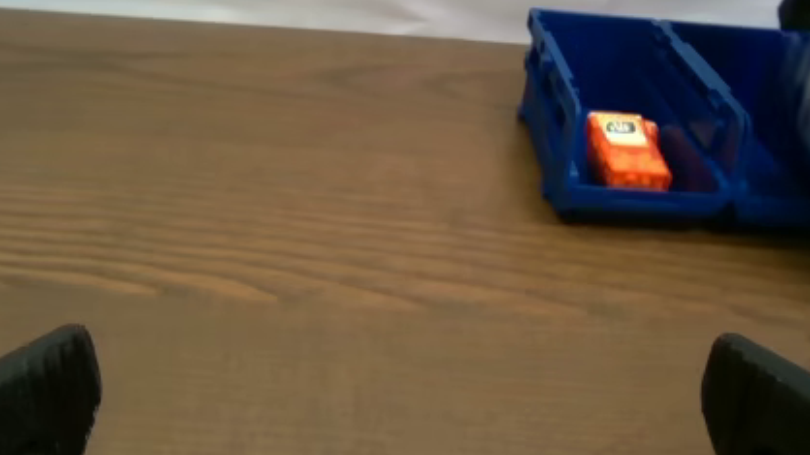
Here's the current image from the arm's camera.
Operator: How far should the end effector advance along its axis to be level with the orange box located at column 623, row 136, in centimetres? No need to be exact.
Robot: Roughly 29 centimeters.
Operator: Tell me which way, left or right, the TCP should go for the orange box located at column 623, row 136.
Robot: Right.
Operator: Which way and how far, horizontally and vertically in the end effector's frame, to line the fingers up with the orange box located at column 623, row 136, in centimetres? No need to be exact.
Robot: Right: 13 centimeters; down: 10 centimeters.
